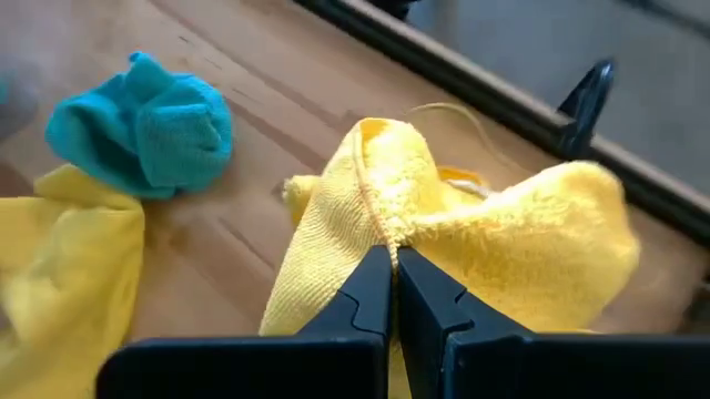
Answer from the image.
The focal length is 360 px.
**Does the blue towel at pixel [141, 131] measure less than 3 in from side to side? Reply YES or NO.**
NO

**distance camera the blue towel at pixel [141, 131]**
11.2 in

